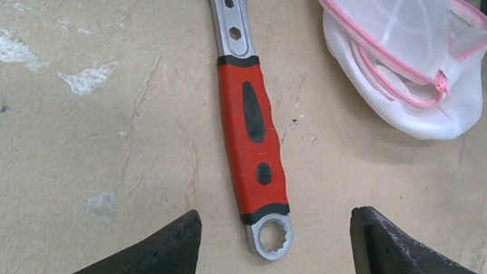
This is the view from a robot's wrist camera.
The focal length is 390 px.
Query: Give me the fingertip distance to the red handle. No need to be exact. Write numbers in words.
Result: eleven centimetres
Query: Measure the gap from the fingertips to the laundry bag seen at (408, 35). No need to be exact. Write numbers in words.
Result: twenty-one centimetres
